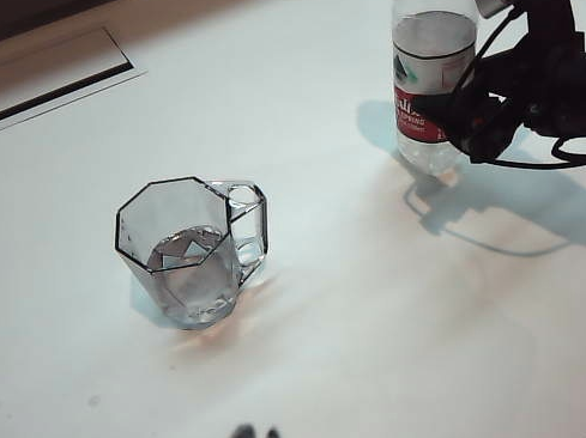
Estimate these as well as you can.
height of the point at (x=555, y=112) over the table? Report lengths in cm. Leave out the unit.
13.1

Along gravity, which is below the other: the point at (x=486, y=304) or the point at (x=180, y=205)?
point at (x=486, y=304)

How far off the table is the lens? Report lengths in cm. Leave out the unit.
40.5

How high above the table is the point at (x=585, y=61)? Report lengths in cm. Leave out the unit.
16.1

